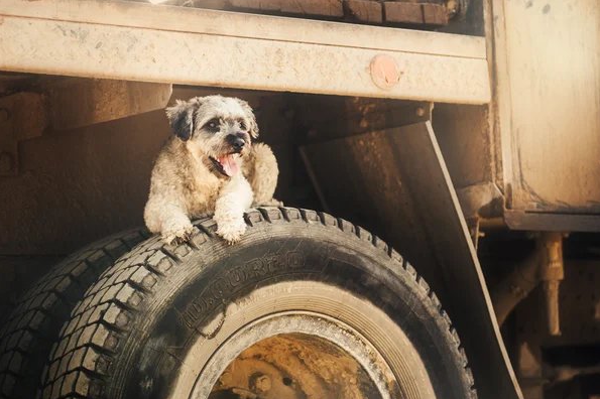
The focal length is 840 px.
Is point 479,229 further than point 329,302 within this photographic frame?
Yes

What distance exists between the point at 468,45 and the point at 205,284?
1.43 m

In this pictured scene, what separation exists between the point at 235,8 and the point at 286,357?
1178 millimetres

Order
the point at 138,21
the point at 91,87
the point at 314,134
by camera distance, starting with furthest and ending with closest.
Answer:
the point at 314,134, the point at 91,87, the point at 138,21

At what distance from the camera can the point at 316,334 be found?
8.91 feet

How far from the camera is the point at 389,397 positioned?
2841 millimetres

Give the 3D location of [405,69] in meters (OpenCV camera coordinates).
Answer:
(0.38, -0.46, 2.99)

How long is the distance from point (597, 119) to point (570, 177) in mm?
321

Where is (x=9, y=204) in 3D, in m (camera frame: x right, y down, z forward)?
(-1.04, 0.02, 3.03)

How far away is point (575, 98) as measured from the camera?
3615 mm

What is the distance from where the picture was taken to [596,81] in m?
3.70

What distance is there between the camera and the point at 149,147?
3.37 m

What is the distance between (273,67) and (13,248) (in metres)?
1.18

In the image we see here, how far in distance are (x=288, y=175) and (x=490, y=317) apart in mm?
1103

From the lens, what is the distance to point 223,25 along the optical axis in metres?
2.62

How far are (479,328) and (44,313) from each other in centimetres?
165

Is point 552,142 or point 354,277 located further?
point 552,142

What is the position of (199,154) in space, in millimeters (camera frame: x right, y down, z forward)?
(-365, -162, 3051)

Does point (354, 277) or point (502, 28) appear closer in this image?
point (354, 277)

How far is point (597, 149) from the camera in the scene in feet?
12.0

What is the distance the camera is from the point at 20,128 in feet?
9.99

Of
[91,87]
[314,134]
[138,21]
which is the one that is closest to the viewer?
[138,21]

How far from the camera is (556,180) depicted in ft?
11.6
